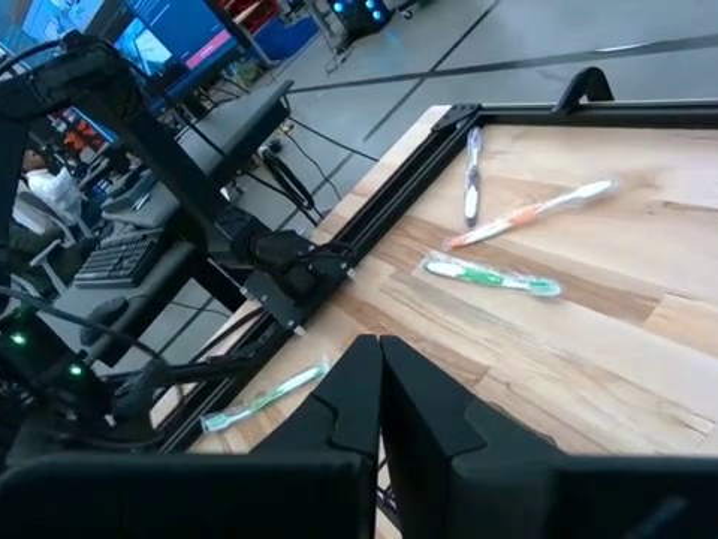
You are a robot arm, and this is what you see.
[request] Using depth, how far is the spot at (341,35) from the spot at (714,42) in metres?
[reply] Approximately 3.792 metres.
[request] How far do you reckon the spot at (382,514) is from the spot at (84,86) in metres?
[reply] Approximately 0.499 metres.
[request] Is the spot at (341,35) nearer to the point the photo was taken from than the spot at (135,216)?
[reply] No.
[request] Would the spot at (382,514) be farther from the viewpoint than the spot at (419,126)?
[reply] No.
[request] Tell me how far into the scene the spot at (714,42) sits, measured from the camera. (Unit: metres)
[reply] Approximately 1.961 metres.
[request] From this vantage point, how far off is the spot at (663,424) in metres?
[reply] Approximately 0.344 metres.
